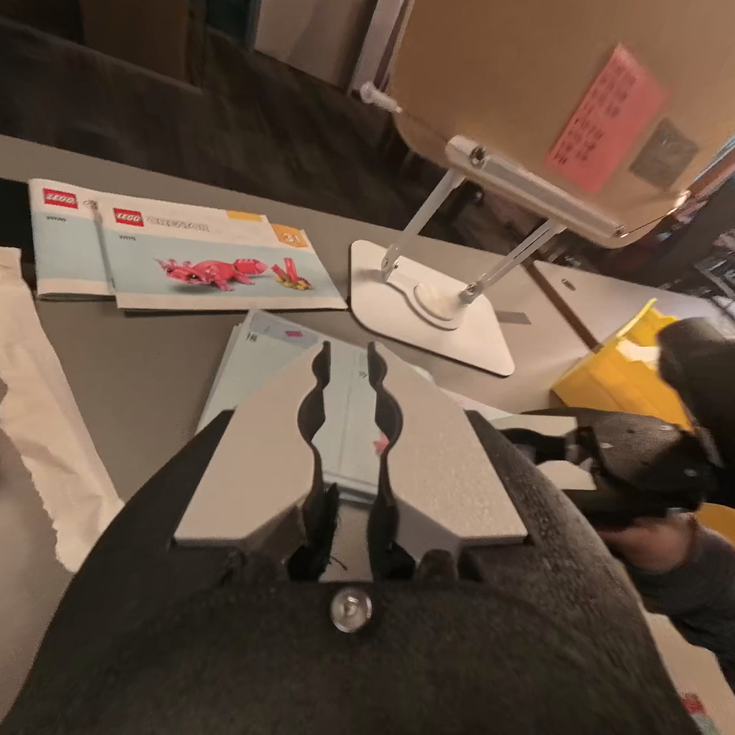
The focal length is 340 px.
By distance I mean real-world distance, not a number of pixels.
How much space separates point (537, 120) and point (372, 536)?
338mm

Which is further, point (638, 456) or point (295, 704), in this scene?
point (638, 456)

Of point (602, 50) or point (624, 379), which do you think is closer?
point (602, 50)

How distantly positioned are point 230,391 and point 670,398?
1.405 feet

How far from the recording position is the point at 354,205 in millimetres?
2038

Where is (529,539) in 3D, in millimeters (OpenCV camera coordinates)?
(30, 33, 64)

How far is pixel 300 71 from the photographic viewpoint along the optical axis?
3.18 m

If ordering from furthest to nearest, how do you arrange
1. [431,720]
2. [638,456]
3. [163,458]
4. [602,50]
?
[602,50]
[638,456]
[163,458]
[431,720]

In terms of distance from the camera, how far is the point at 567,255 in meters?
3.18

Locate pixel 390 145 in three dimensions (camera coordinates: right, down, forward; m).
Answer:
(0.151, -1.665, 2.625)

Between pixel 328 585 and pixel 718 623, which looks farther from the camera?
pixel 718 623

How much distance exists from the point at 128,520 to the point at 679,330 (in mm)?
257

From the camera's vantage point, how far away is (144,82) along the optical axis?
1804 millimetres

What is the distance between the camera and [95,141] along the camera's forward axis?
1.35 meters

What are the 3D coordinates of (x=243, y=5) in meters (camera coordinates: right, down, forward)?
(-1.016, -2.904, 2.790)

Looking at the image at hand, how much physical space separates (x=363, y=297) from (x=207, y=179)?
1.57 metres

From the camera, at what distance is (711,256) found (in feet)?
12.72

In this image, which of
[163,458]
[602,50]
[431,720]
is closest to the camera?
[431,720]

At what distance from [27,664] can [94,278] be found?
22.1cm

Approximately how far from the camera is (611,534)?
9.13 inches

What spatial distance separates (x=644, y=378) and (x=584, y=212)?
0.19 m

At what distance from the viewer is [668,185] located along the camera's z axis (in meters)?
0.36

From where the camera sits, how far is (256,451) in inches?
3.14
